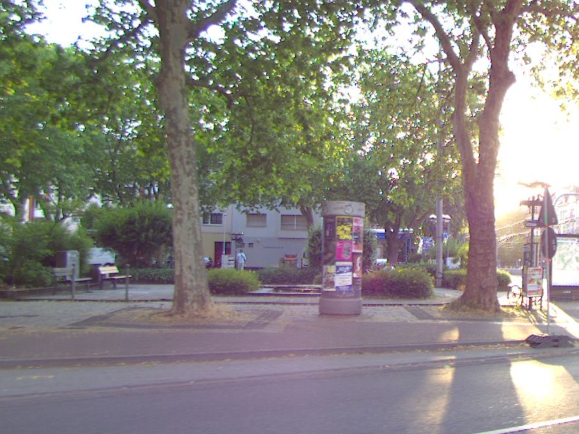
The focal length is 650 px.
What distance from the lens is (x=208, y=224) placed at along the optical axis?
270 ft

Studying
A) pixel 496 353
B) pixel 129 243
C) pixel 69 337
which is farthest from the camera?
pixel 129 243

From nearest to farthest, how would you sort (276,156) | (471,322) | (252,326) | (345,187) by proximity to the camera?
1. (252,326)
2. (471,322)
3. (276,156)
4. (345,187)

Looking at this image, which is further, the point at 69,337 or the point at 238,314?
the point at 238,314

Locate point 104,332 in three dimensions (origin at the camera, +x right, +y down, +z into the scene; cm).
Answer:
(-321, 200, 1246)

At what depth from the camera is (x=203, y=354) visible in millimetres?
10996

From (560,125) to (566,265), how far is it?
5980 mm

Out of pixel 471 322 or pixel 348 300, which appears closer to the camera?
pixel 471 322

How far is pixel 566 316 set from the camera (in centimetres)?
1596

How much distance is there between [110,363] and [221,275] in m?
12.4

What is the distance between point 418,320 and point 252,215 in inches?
2646

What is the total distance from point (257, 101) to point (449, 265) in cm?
1671

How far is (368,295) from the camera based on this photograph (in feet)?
68.9

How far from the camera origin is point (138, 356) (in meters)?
10.9

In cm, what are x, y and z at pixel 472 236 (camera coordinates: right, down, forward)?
(505, 50, 1747)

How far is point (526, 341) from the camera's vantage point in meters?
11.6

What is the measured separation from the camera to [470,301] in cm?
1752

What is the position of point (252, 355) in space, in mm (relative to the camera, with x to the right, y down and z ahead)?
(-545, 2121, 10643)

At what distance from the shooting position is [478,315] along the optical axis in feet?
52.2

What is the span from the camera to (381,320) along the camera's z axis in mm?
14217

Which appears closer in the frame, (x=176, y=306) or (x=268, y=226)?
(x=176, y=306)

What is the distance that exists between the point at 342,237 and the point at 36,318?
686 centimetres

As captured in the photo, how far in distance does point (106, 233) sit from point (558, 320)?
2383 cm
